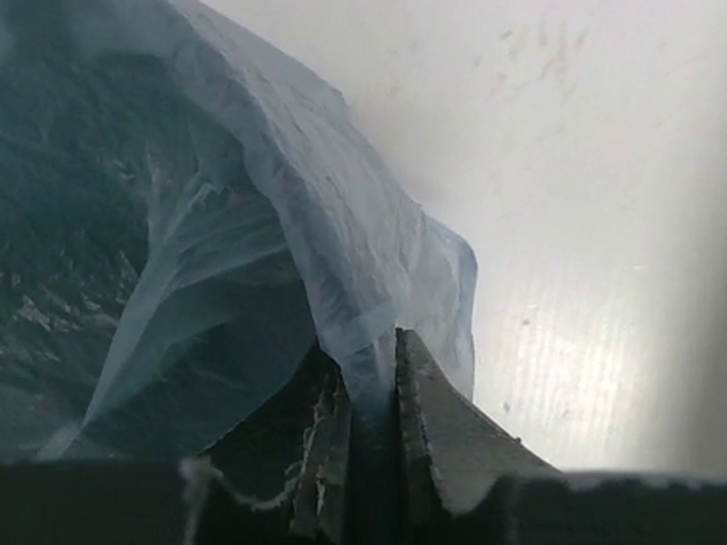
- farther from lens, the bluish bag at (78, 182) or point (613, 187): Point (613, 187).
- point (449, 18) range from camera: 37.5 centimeters.
